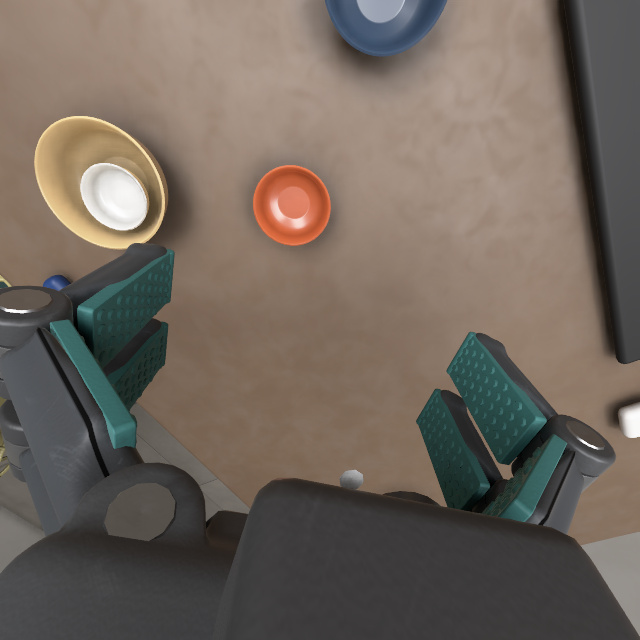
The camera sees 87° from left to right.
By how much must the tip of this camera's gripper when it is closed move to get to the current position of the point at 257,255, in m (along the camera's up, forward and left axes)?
(0.089, 0.271, 0.072)

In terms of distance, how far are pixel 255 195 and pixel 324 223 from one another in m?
0.075

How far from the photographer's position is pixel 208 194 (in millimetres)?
373

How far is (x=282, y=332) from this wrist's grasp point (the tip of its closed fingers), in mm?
328

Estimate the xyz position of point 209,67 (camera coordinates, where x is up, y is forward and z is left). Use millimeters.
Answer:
(238, 318, 104)

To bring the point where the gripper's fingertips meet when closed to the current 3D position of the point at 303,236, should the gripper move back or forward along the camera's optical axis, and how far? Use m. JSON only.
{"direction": "forward", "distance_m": 0.236}

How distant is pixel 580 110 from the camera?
0.318m

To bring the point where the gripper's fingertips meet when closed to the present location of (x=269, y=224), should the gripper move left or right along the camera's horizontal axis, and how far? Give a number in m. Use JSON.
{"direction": "left", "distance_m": 0.052}

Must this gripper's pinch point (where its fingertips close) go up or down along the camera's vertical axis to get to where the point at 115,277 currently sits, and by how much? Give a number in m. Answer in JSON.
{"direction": "up", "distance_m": 0.022}

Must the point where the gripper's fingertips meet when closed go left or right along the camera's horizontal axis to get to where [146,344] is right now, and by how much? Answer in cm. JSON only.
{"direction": "left", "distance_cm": 5.7}

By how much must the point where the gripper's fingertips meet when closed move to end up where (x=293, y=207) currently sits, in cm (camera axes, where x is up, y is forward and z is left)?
(13.5, 23.7, 2.6)

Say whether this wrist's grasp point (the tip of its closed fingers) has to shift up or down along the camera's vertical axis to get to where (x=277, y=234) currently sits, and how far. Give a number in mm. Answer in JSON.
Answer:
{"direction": "up", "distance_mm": 105}

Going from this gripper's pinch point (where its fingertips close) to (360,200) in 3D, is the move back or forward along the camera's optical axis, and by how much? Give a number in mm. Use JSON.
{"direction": "forward", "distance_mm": 239}

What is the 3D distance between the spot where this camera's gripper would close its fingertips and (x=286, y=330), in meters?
0.325

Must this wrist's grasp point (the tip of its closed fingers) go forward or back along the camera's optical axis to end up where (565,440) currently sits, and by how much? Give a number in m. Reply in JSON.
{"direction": "back", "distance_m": 0.049}

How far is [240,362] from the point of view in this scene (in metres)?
0.485

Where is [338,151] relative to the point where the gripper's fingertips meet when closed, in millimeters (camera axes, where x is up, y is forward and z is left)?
(186, 215, -22)

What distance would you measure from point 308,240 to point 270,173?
0.249 ft

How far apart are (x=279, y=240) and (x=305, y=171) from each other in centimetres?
7.5

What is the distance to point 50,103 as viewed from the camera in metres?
0.333
